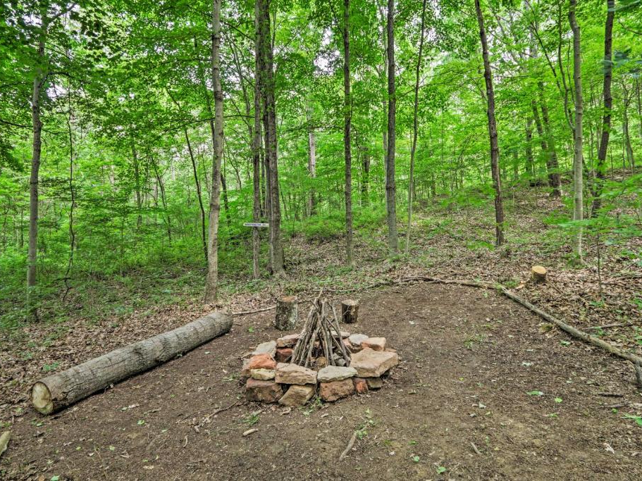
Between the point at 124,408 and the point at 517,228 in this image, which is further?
the point at 517,228

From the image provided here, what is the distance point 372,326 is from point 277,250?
559 cm

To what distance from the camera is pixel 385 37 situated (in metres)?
14.8

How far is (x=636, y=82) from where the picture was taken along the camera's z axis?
12.1 meters

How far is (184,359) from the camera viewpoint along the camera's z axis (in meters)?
5.28

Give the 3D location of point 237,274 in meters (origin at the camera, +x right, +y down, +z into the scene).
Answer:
(-3.21, 1.30, 11.62)

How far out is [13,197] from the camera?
1279 cm

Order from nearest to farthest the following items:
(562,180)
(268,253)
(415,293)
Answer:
(415,293), (268,253), (562,180)

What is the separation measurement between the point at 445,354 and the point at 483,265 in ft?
15.4

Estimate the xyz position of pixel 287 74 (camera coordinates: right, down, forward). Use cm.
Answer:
(-117, -564, 1036)

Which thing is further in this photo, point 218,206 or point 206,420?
point 218,206

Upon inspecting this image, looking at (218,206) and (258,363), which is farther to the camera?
(218,206)

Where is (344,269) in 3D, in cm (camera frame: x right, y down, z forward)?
(78, 97, 1031)

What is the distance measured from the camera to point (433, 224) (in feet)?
45.9

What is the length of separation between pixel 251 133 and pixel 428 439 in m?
13.4

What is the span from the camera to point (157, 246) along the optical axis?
1350cm

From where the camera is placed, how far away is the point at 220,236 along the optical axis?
13.6 m

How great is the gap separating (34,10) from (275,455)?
665 cm

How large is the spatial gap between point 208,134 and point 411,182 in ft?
39.1

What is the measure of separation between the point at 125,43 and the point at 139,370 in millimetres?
8358

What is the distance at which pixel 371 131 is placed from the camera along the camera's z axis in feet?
41.3

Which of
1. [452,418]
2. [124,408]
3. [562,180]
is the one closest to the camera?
[452,418]

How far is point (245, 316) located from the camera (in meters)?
7.26
